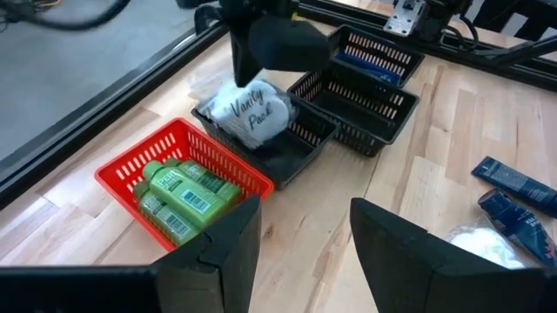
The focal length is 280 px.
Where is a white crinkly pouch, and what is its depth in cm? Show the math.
Position in the image: (252, 109)
Edges: (222, 86), (278, 132)
Size in the image = √((278 - 222)² + (132 - 86)²) = 72 px
True size ≈ 9.1 cm
Distance from the camera = focal length · true size / size in the image = 280 · 9.1 / 72 = 35.4 cm
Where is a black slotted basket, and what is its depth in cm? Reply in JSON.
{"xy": [296, 152], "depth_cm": 38.5}
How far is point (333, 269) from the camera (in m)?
0.294
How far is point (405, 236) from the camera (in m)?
0.073
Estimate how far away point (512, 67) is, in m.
0.513
